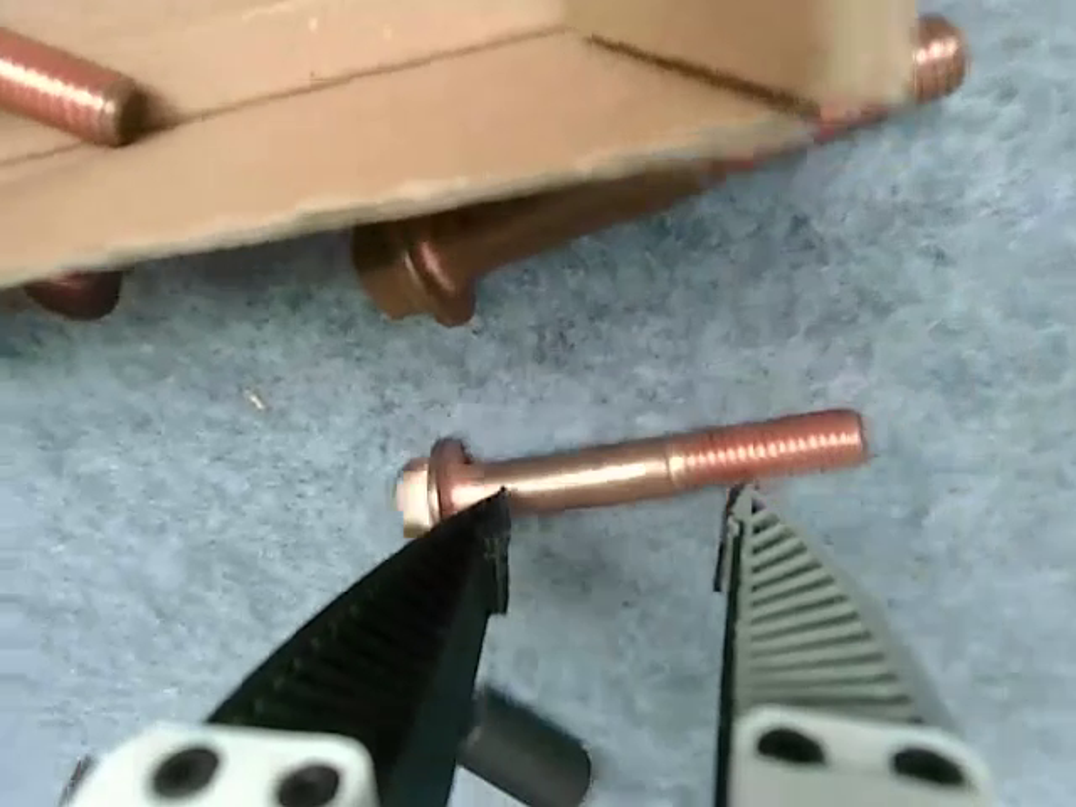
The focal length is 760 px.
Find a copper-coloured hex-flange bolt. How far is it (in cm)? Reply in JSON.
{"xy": [443, 483], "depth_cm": 12.7}
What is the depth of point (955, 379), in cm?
10.0
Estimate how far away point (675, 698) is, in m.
0.160
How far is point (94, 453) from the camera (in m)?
0.146
